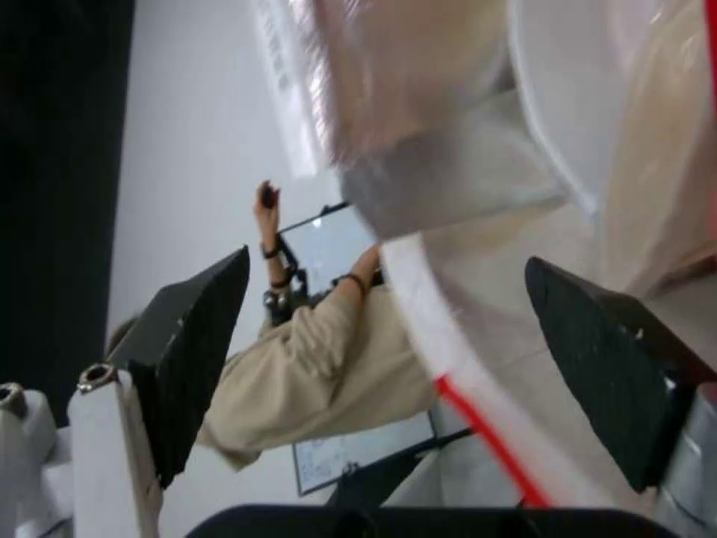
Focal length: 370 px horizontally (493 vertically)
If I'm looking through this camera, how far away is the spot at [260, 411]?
92.0 cm
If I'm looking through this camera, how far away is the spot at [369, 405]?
96.8 cm
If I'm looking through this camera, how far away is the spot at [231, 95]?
376.3 cm
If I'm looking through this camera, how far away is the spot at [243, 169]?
369.2 cm
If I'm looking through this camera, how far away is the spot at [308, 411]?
93.4 cm
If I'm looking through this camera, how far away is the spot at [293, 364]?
91.2 cm
